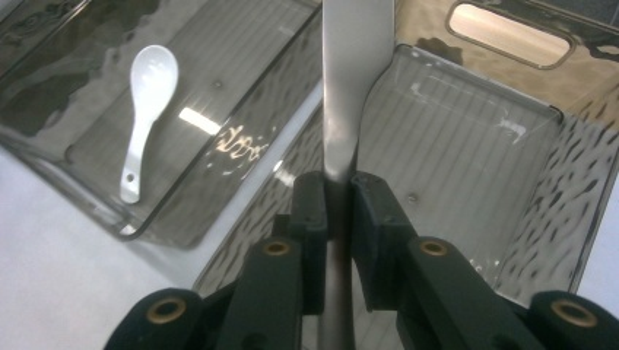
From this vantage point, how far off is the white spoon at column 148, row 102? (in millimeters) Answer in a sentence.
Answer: The white spoon at column 148, row 102 lies at roughly 265 millimeters from the camera.
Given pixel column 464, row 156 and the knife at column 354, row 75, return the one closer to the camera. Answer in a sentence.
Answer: Of the knife at column 354, row 75 and pixel column 464, row 156, the one nearer the lens is the knife at column 354, row 75.
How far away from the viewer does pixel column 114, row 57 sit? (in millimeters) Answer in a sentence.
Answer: The distance between the lens and pixel column 114, row 57 is 266 millimeters.
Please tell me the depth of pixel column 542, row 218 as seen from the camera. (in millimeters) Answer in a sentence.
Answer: Pixel column 542, row 218 has a depth from the camera of 203 millimeters.
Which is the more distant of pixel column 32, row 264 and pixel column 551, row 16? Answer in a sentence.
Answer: In this photo, of pixel column 32, row 264 and pixel column 551, row 16, the more distant one is pixel column 32, row 264.
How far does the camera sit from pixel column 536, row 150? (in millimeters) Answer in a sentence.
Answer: Measured from the camera, pixel column 536, row 150 is 246 millimeters away.
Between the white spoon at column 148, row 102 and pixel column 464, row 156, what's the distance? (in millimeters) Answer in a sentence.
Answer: In the real scene, the white spoon at column 148, row 102 and pixel column 464, row 156 are separated by 262 millimeters, point to point.
